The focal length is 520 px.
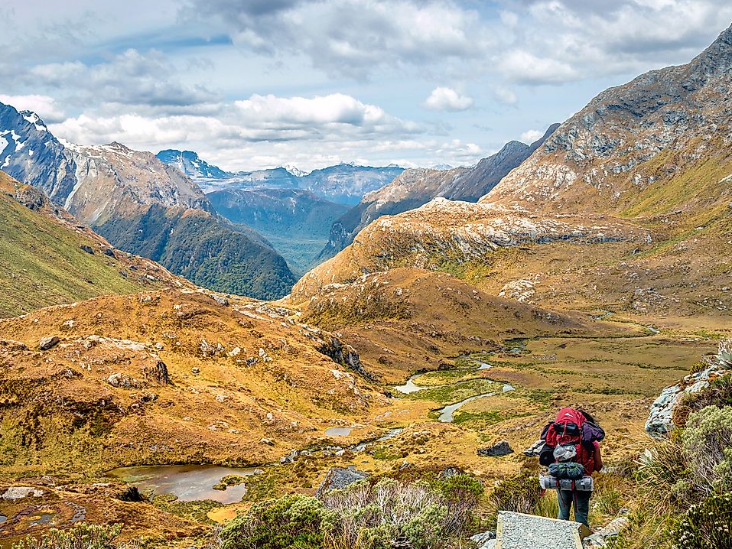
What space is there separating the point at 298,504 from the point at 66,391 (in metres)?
68.8

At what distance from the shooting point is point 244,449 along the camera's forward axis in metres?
69.9

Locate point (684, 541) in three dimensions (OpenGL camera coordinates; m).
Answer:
(5.32, -4.48, -8.72)

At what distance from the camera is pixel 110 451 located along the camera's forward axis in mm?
65023

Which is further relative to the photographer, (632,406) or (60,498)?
(632,406)

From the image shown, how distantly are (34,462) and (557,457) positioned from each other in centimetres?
6722

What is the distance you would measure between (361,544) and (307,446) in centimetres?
6994

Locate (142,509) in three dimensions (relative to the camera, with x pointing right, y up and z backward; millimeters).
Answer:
(-20171, -21221, -45551)

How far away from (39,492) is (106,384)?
2841 cm

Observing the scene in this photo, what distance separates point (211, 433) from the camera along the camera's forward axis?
7177 centimetres

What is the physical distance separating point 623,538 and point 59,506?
46.1 meters

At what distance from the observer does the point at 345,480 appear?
37.0 m

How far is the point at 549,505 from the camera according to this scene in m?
17.4

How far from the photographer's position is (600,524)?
49.1ft

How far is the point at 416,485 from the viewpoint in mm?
15792

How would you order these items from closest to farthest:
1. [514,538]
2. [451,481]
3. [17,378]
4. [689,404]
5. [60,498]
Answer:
[514,538]
[689,404]
[451,481]
[60,498]
[17,378]

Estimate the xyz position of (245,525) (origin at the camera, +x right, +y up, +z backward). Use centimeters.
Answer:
(-287, -595, -1202)

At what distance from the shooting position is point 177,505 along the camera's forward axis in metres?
52.3

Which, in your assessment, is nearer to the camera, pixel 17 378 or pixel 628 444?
pixel 628 444

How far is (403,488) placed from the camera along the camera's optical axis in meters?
14.9

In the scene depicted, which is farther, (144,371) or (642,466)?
(144,371)

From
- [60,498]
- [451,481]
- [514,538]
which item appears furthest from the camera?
[60,498]

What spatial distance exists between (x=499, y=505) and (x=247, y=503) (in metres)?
41.3
